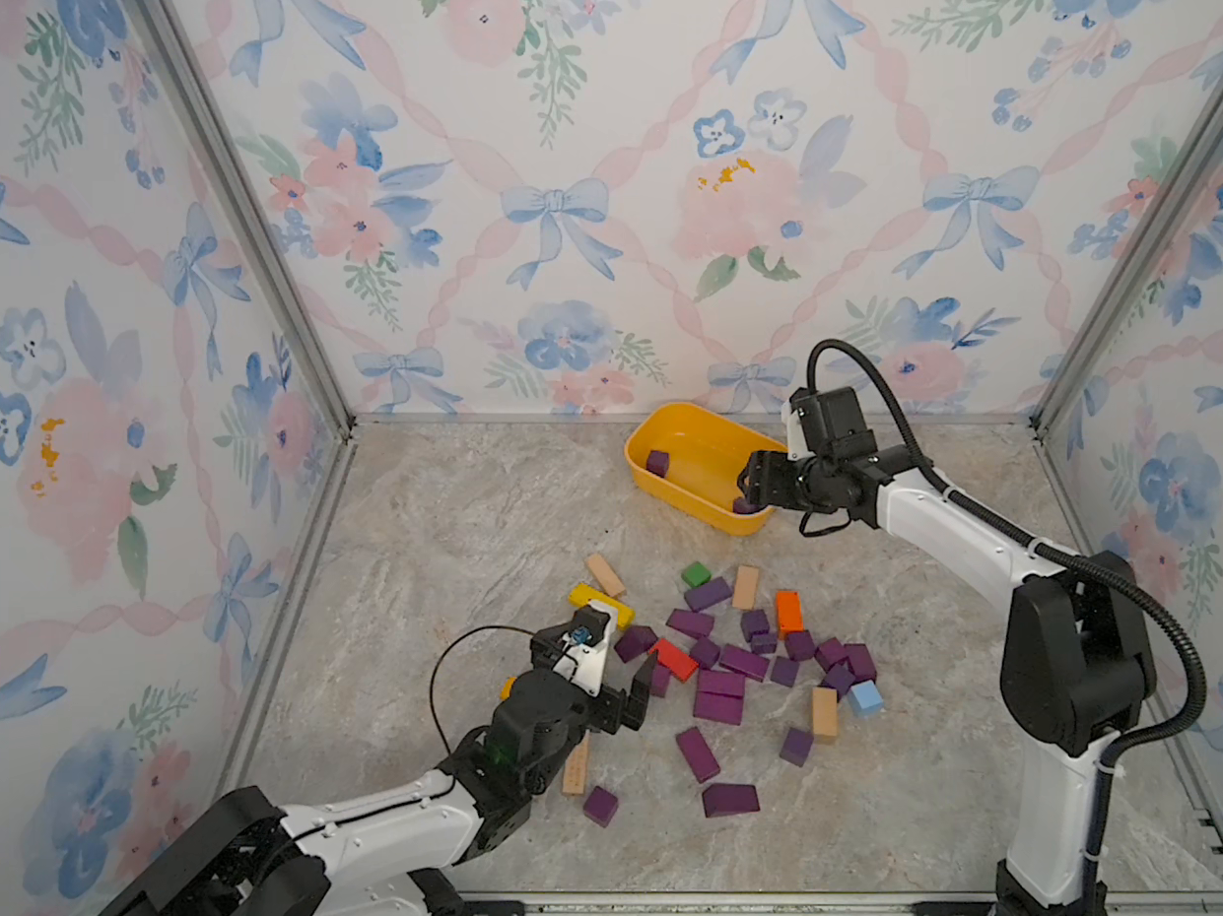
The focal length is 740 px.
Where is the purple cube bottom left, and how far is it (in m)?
(600, 804), 0.825 m
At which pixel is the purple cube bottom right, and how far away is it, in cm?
(794, 750), 86.4 cm
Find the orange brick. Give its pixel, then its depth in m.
(789, 607), 0.995 m
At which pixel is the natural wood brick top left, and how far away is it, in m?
(608, 580), 1.025 m
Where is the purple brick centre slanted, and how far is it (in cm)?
(736, 660), 95.6 cm
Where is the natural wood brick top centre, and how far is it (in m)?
(745, 587), 1.024 m
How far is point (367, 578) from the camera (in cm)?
103.8
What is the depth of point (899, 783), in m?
0.865
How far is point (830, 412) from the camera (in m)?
0.759
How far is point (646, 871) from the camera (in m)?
0.803
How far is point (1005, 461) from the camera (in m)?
1.180
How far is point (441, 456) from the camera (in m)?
1.180
